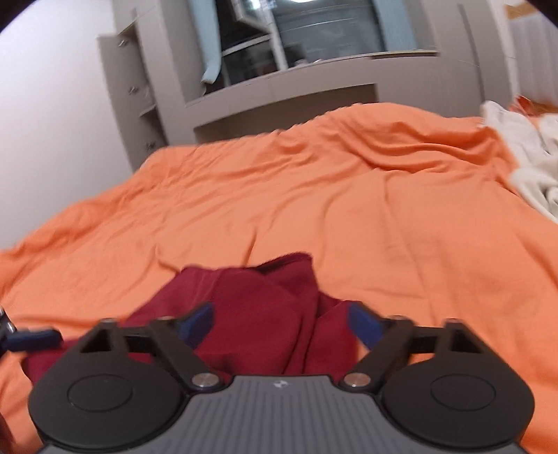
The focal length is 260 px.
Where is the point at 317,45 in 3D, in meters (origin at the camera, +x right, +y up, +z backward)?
(0.333, 1.854, -1.908)

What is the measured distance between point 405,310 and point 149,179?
121.4 cm

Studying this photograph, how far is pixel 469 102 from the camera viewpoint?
1139 millimetres

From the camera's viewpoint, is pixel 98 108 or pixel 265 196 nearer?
pixel 265 196

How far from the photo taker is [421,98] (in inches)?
49.25

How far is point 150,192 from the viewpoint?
3.338 ft

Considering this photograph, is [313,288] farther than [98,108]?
No

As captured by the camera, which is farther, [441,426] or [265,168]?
[265,168]

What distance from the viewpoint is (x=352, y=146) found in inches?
26.31

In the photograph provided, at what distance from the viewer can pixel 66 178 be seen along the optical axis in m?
1.288

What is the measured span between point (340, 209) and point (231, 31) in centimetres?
233.7

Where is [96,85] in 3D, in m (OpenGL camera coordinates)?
(-1.475, 1.249, -1.371)

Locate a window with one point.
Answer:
[314,52]

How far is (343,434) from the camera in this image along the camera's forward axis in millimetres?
39

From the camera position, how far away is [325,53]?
1939 mm

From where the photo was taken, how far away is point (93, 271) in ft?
1.623

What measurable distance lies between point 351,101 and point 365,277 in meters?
1.598

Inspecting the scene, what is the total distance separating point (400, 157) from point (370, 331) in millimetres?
599
